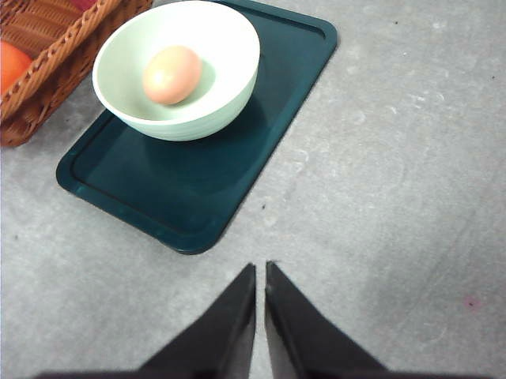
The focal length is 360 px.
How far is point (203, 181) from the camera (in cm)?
29.8
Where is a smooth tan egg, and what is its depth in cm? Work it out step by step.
Location: (171, 76)
Opposite edges: (149, 97), (194, 53)
Apparent size = sqrt((194 - 149)^2 + (97 - 53)^2) = 63 px
Actual size: about 5.4 cm
Depth = focal length * actual size / apparent size = 360 * 5.4 / 63 = 30.9 cm
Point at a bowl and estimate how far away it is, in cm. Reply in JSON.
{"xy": [209, 28], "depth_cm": 32.2}
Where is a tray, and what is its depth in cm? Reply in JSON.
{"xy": [179, 191], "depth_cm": 29.5}
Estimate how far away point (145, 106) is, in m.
0.314
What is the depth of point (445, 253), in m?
0.257
